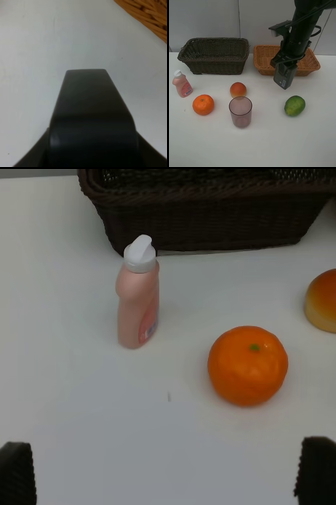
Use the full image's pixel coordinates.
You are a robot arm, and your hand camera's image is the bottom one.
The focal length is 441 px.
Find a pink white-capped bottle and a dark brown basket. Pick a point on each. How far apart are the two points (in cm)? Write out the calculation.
Pink white-capped bottle: pixel (138, 296), depth ≈ 39.6 cm
Dark brown basket: pixel (208, 213), depth ≈ 48.0 cm
Gap across the image ≈ 12.3 cm
Depth gap = 48.0 - 39.6 = 8.4 cm
Total distance = √(gap across the image² + depth gap²) = √(12.3² + 8.4²) = 14.9 cm
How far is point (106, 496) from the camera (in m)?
0.361
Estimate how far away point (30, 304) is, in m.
0.482
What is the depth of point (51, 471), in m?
0.373
